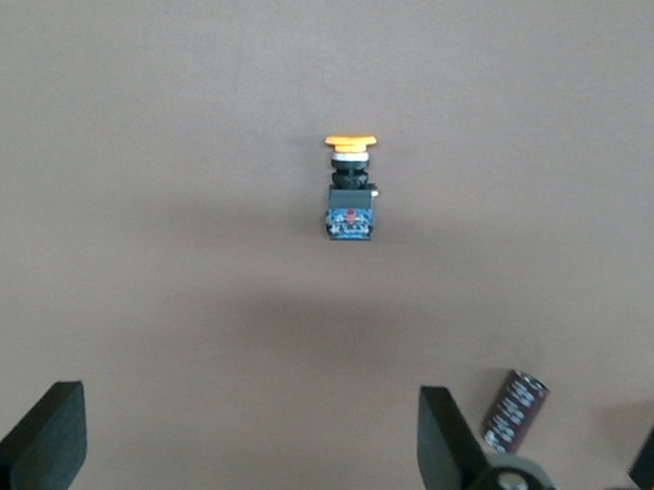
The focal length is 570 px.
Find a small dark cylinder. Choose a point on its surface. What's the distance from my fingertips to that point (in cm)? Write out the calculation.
Where the fingertips would meet: at (257, 400), depth: about 16.4 cm
Small dark cylinder: at (514, 411), depth: about 44.9 cm
Forward = object depth - fingertip depth = 44.9 - 16.4 = 28.5 cm
Right of the fingertips: about 18.5 cm
Down from the fingertips: about 11.3 cm
Total distance = sqrt(forward^2 + right^2 + down^2) = sqrt(28.5^2 + 18.5^2 + 11.3^2) = 35.8 cm
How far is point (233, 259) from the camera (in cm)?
46.8
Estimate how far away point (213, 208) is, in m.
0.464
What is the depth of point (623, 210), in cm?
45.1
